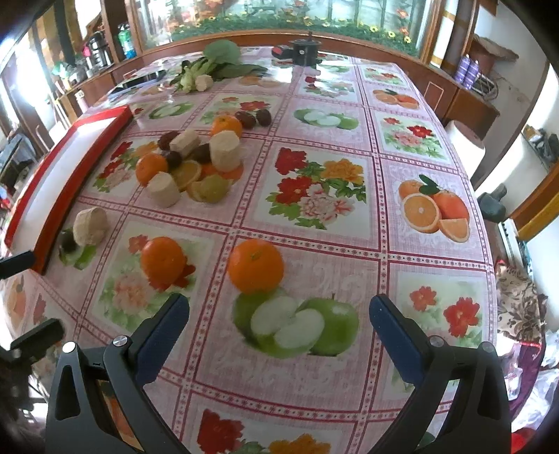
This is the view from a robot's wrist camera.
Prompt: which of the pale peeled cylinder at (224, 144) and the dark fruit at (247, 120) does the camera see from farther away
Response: the dark fruit

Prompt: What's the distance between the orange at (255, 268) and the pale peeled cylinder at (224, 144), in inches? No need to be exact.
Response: 5 inches

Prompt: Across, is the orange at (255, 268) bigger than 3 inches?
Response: no

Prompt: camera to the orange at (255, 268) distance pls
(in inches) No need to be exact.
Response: 5 inches

